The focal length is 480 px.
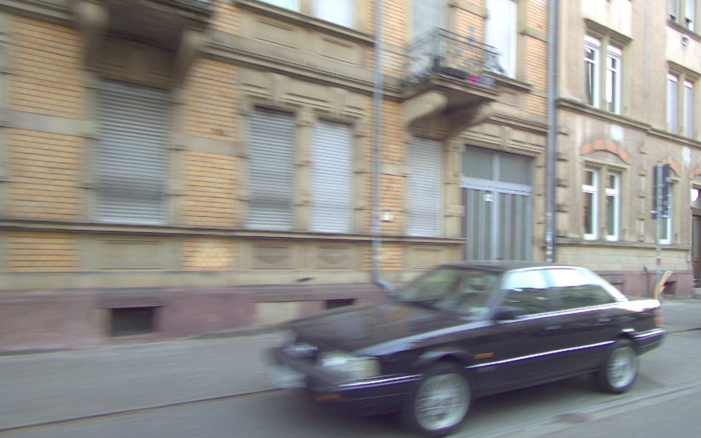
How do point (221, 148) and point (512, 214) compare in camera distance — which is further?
point (512, 214)

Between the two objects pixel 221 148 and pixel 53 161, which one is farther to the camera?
pixel 221 148

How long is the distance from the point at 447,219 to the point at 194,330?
5.64m

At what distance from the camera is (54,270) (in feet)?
21.7

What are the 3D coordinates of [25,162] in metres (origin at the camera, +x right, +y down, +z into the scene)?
(-4.27, -0.71, 6.54)

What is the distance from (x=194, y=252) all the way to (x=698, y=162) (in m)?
17.2

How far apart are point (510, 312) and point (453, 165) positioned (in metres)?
6.61

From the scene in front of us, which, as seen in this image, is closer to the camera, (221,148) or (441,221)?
(221,148)

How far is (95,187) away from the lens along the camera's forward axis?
7.12 meters

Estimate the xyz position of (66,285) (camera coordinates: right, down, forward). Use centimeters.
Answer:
(-386, 88, 664)

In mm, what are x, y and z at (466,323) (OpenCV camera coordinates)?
(1016, 876, 4146)

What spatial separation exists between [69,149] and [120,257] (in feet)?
5.11

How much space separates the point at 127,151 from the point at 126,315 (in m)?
2.33

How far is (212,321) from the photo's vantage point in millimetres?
7508

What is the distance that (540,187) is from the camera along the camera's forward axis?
11943 millimetres

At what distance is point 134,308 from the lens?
283 inches

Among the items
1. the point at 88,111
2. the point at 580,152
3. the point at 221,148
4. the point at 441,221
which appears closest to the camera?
the point at 88,111

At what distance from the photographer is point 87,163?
6.97 metres

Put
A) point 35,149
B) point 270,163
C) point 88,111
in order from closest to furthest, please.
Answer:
point 35,149
point 88,111
point 270,163

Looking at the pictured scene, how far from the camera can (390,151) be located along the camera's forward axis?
31.7ft

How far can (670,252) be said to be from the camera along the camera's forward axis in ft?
50.3

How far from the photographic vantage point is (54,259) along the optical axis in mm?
6660

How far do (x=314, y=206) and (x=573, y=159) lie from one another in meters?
7.47
